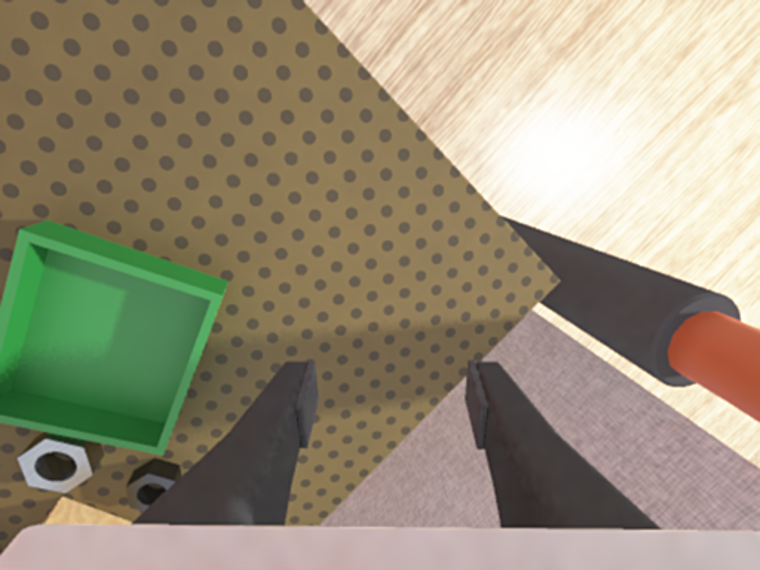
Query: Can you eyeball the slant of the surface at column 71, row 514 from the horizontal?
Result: 90 degrees
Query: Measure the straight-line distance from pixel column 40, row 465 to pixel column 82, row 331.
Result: 9.8 centimetres
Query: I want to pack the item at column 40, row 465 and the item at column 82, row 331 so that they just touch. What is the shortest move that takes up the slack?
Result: 1.2 centimetres
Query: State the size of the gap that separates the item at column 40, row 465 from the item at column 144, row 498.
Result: 2.4 centimetres
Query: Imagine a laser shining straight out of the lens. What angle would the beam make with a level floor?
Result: 68 degrees
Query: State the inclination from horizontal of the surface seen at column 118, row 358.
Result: 0 degrees
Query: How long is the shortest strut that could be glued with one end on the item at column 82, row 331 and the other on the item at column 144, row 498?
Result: 2.7 centimetres
